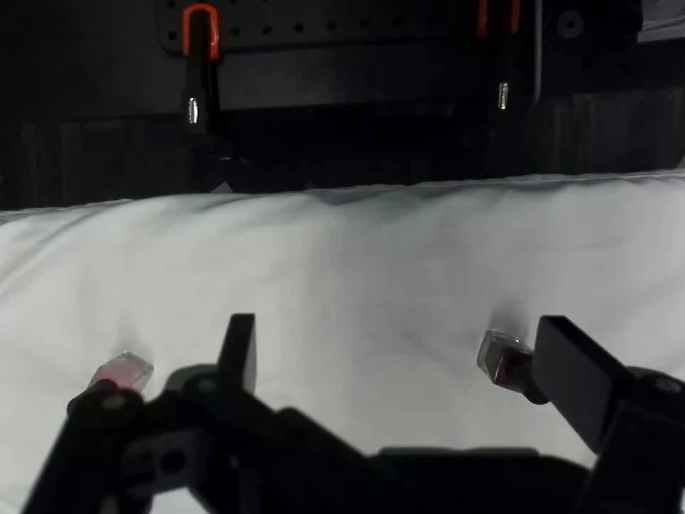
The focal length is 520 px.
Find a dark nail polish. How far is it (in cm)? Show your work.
Position in the image: (499, 360)
Edges: (505, 389), (526, 346)
Size in pixels = sqrt((526 - 505)^2 + (389 - 346)^2) = 48 px
Real size: about 3.0 cm
Distance = focal length * real size / size in pixels = 520 * 3.0 / 48 = 32.5 cm
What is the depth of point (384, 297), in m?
0.378
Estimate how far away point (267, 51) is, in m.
0.409
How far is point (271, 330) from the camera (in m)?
0.388
